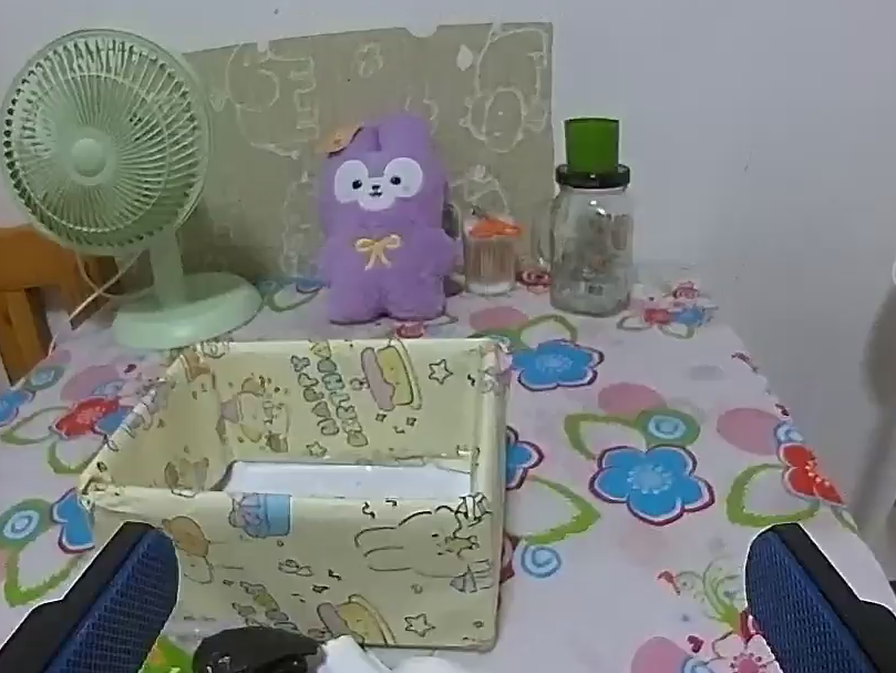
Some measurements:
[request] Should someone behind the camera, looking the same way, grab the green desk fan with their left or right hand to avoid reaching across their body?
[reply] left
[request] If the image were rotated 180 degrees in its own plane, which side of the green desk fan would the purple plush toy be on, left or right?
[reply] left
